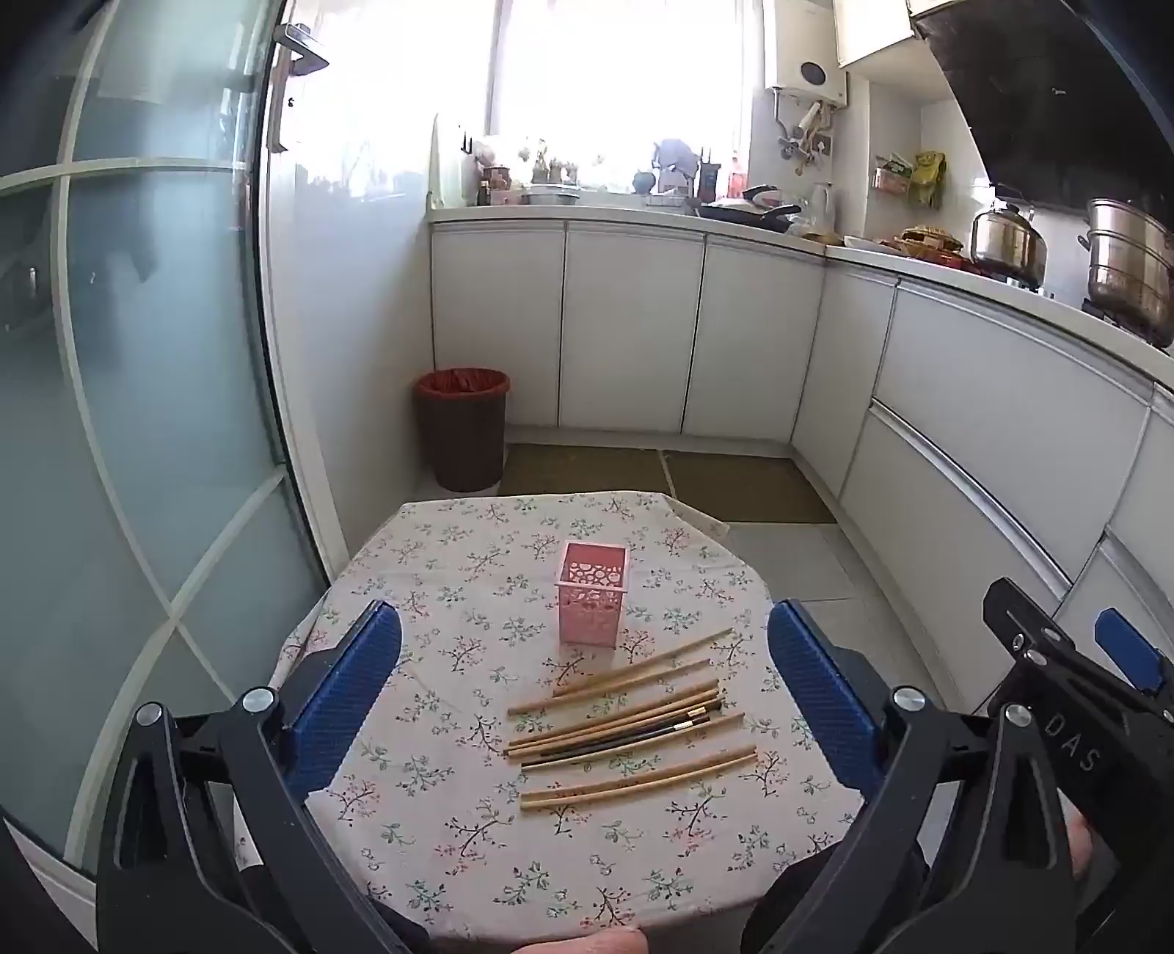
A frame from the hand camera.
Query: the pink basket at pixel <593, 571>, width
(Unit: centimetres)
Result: approximately 6.8 cm
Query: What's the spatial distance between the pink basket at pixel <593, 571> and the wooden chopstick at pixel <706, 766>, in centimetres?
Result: approximately 26.2 cm
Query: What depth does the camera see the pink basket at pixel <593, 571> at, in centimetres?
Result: approximately 53.2 cm
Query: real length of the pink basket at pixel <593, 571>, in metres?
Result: approximately 0.117 m
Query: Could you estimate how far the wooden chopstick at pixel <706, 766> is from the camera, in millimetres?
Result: approximately 371 mm
